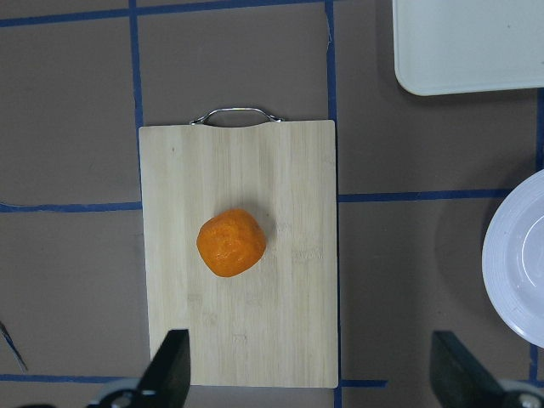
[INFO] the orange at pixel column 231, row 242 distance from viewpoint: 0.423 m.
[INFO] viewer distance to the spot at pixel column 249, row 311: 0.499 m.
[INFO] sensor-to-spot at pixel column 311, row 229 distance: 0.483 m.
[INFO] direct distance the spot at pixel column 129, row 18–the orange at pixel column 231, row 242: 0.311 m.
